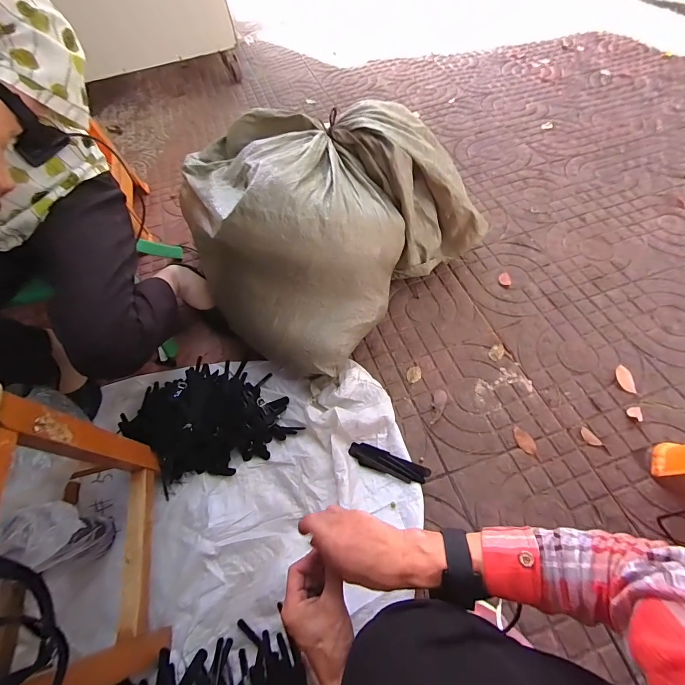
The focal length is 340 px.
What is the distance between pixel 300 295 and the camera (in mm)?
653

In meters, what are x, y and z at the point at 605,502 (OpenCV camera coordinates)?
(0.462, 0.281, 0.588)

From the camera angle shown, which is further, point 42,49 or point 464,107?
point 464,107

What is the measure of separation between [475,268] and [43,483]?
38.84 inches

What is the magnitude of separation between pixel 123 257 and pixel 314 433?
47.5cm

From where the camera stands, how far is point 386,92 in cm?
141.2

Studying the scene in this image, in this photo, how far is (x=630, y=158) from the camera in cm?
108.2

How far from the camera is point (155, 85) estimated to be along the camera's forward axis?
1.713 meters

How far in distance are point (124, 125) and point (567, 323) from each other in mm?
1931

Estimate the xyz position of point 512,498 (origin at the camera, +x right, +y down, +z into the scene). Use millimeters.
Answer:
(306, 282, 606)

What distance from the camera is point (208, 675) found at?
1.618 ft

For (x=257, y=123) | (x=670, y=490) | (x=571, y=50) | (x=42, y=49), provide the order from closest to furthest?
(x=42, y=49), (x=670, y=490), (x=257, y=123), (x=571, y=50)

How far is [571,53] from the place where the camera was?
1519 mm

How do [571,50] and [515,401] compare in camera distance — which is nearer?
[515,401]

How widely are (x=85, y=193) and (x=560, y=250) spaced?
1.083 m

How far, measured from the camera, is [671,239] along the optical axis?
2.903 feet

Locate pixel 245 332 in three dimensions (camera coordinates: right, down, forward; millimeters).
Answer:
(-208, -21, 719)

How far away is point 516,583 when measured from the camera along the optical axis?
300 mm

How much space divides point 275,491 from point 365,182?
25.40 inches

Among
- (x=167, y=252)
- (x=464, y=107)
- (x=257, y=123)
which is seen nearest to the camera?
(x=257, y=123)

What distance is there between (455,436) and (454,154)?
3.253 feet

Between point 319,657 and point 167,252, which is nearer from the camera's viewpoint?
point 319,657

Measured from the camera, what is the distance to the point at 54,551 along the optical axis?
480 millimetres
